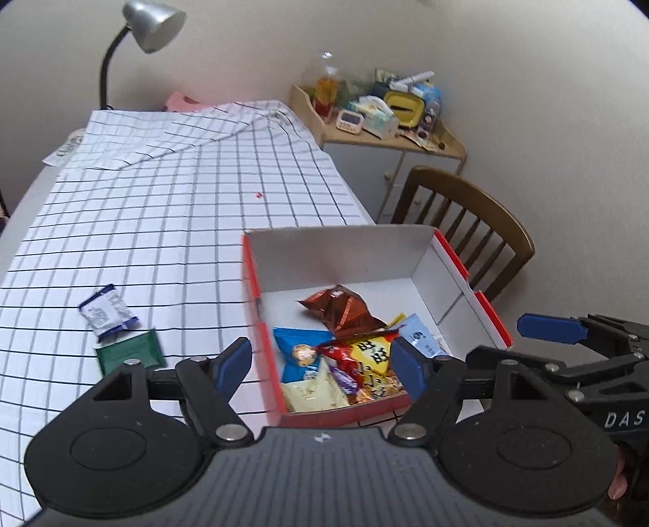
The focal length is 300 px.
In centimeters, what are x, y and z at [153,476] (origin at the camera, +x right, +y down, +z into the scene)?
(-3.2, 3.9, 4.1)

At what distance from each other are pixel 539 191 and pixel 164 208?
1.039m

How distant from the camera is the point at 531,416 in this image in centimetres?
5.5

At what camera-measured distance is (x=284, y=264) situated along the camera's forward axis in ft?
1.295

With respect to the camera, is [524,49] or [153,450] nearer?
[153,450]

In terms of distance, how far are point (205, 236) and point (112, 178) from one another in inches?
12.30

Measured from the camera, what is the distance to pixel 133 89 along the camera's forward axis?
74.1cm

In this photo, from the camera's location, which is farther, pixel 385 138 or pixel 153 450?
pixel 385 138

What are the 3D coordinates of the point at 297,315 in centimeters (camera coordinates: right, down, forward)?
(-3.3, 6.1, 40.8)

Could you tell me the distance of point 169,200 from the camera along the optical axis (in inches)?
20.60

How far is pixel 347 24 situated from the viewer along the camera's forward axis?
2.704ft

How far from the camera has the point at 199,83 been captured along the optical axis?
832mm

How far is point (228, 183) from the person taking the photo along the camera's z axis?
598mm

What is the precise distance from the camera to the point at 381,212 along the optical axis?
1103mm

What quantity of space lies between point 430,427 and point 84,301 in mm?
438

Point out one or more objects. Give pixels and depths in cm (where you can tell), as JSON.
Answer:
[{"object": "red-yellow bag", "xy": [371, 357], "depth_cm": 31.1}, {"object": "checked tablecloth", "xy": [182, 211], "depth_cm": 50.8}, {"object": "green packet", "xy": [130, 352]}, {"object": "silver desk lamp", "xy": [149, 24]}, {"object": "red-and-white cardboard box", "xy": [458, 267], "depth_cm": 39.0}, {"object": "white-and-blue packet", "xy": [108, 316], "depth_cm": 31.3}]

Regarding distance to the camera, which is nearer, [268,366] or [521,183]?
[268,366]

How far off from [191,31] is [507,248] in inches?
48.43
